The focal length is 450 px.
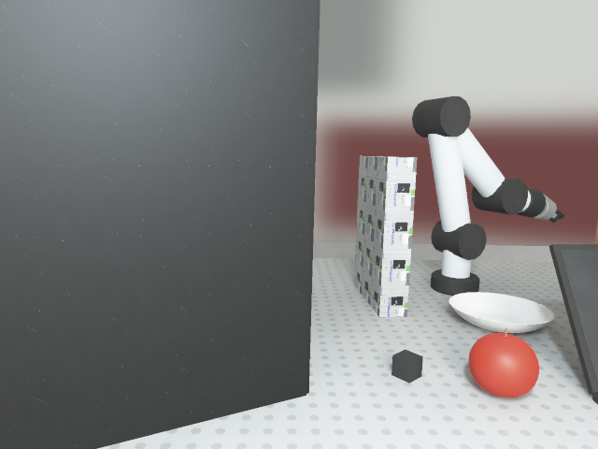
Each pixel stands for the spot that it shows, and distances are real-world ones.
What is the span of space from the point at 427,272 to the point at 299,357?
2.300 ft

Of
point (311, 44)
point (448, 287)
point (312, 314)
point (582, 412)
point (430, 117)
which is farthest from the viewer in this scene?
point (448, 287)

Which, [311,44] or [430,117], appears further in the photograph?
[430,117]

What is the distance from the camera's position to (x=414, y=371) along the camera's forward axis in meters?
0.598

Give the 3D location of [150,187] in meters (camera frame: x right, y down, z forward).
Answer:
(-0.144, -0.036, 0.436)

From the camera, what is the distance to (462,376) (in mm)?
616

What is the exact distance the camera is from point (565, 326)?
0.807 meters

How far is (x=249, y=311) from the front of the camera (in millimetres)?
505

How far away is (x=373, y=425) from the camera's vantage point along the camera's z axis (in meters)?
0.500

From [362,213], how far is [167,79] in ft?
1.985

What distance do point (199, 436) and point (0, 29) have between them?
16.47 inches

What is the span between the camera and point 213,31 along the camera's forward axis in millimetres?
441

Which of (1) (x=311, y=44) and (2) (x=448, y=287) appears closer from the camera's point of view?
(1) (x=311, y=44)

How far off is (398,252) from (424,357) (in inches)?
8.19

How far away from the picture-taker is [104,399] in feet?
1.463

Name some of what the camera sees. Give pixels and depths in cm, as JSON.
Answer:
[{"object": "bowl", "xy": [501, 311], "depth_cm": 85.7}, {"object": "box", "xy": [385, 232], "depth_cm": 80.7}, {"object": "block", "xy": [406, 366], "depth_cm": 59.5}]

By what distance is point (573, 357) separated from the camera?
682 millimetres

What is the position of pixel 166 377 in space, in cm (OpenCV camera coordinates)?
(-13.9, 16.0, 47.2)
